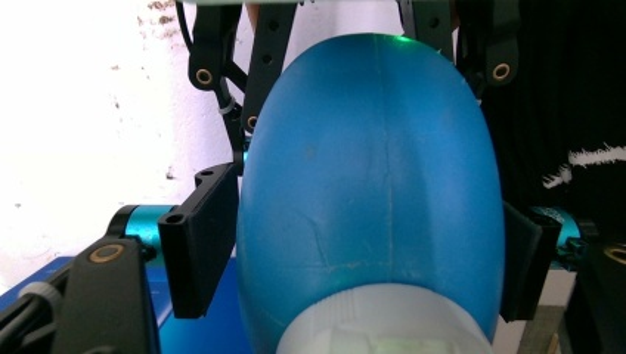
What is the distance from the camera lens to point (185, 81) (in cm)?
27.5

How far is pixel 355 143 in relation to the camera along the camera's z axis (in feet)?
0.203

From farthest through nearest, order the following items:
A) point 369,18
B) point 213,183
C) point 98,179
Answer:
1. point 98,179
2. point 369,18
3. point 213,183

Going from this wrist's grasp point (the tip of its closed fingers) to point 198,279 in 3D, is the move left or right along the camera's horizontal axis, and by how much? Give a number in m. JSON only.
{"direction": "left", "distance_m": 0.038}

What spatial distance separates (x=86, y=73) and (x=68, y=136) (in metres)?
0.062

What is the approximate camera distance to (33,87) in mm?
276

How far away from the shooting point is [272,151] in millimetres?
66

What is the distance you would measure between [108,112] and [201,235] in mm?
264

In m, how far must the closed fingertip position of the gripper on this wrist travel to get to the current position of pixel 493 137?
0.319

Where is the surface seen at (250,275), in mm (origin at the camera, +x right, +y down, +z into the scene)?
(-12, 19, 63)

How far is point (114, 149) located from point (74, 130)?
0.123ft

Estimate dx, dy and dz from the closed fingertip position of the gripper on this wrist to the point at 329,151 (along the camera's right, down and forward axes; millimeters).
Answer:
(-6, -12, -51)

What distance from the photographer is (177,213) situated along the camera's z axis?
0.259 ft

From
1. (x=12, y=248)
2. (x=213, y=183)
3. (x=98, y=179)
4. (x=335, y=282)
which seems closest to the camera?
(x=335, y=282)

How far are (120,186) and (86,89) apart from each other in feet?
0.298

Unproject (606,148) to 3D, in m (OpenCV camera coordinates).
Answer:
(0.298, -0.029, 0.323)

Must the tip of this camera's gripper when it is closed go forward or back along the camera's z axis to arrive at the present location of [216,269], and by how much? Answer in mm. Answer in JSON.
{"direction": "back", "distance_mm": 23}

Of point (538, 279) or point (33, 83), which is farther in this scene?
point (33, 83)

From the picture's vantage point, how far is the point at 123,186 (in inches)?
11.98

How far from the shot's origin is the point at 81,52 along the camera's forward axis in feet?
0.876

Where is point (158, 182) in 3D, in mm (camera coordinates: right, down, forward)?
(-147, 5, 303)

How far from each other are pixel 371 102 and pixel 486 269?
0.131ft

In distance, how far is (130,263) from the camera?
6.2cm

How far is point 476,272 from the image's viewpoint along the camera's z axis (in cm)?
6.1

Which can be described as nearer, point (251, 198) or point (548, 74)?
point (251, 198)

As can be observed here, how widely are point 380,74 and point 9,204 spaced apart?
0.396 metres
